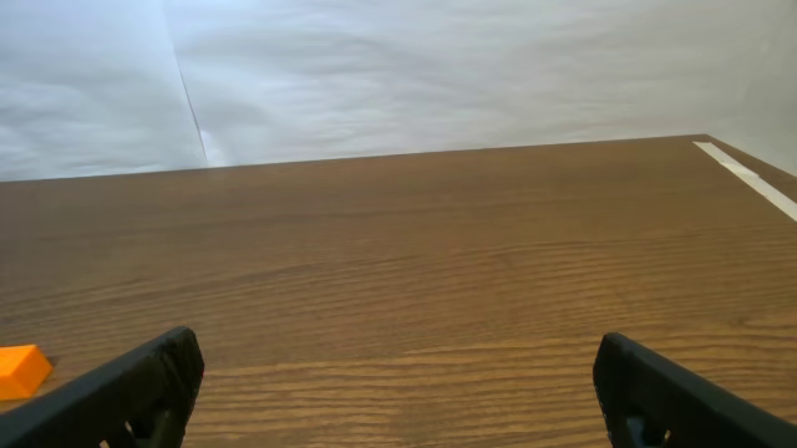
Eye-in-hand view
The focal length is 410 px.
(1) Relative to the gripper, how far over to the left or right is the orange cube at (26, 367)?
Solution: Left 0.271 m
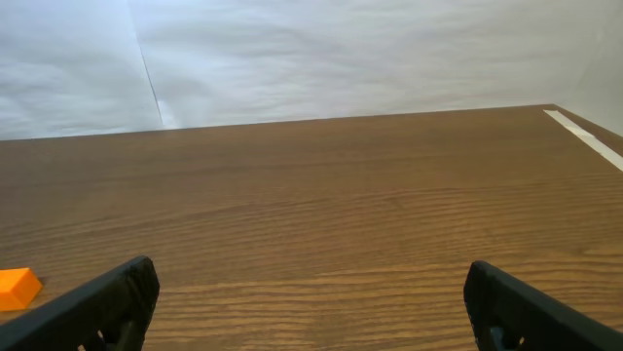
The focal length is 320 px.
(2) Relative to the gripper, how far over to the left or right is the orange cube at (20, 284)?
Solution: Left 0.270 m
